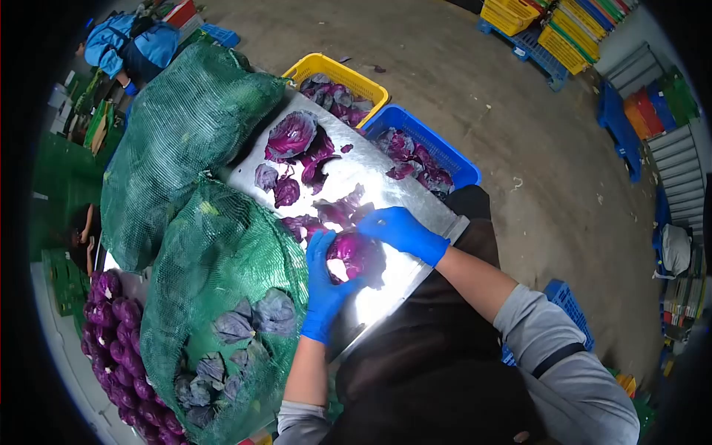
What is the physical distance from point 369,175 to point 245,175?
314mm

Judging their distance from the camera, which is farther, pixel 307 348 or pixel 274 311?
pixel 274 311

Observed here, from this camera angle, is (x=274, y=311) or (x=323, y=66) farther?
(x=323, y=66)

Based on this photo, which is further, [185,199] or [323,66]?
[323,66]

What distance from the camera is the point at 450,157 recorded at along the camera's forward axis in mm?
1152

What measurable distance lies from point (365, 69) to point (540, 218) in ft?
5.793

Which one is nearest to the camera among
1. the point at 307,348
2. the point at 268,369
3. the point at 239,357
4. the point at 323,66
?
the point at 307,348

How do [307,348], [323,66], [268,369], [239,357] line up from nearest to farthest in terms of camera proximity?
[307,348], [268,369], [239,357], [323,66]

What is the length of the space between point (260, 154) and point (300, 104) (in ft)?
0.546

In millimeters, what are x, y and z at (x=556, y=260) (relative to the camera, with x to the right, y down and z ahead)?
(1552, 304, 1490)

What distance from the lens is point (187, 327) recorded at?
36.3cm

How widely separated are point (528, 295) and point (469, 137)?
143.6 centimetres

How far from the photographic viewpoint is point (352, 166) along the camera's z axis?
50.2cm

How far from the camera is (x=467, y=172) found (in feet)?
3.721

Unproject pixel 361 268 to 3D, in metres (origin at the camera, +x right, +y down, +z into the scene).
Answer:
(-0.024, 0.073, 0.377)

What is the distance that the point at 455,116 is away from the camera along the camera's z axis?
1.430m

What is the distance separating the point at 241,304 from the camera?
461mm

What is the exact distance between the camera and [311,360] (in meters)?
0.319

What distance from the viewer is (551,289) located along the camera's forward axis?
4.528 feet

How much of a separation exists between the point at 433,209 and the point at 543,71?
2.687 meters

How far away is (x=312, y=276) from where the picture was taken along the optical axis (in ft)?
1.220

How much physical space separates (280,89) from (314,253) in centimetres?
40.9

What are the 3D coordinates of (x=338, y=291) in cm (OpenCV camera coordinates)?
(-5.9, 10.8, 35.5)
